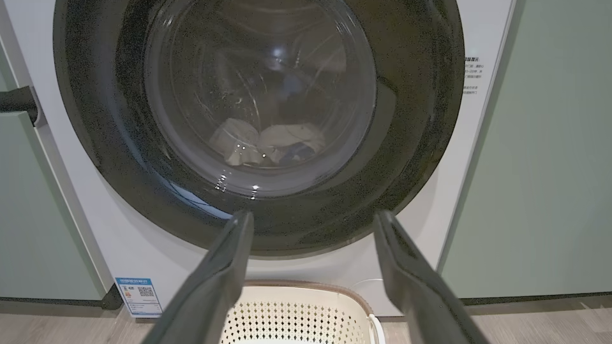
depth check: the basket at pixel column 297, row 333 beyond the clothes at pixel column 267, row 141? Yes
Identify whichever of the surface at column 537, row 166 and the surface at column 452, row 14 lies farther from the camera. The surface at column 537, row 166
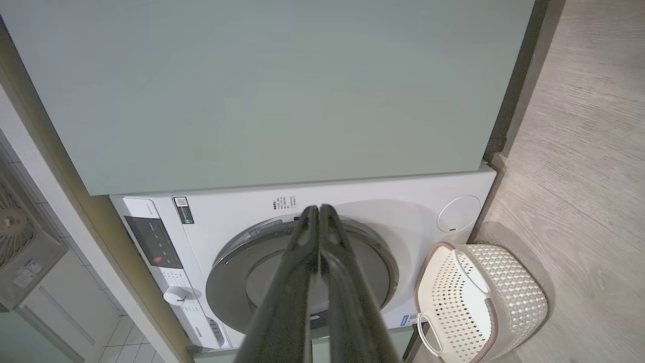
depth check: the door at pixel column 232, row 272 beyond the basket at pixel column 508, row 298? Yes
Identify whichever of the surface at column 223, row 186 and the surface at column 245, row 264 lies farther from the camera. The surface at column 245, row 264
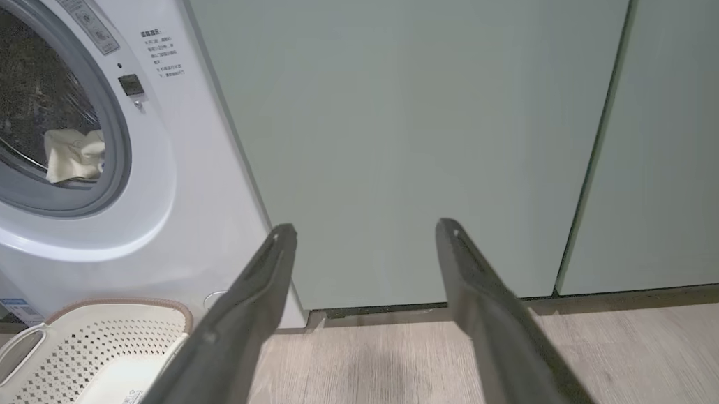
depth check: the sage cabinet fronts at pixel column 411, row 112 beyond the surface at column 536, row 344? Yes
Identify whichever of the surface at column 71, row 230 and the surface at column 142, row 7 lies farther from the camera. The surface at column 71, row 230
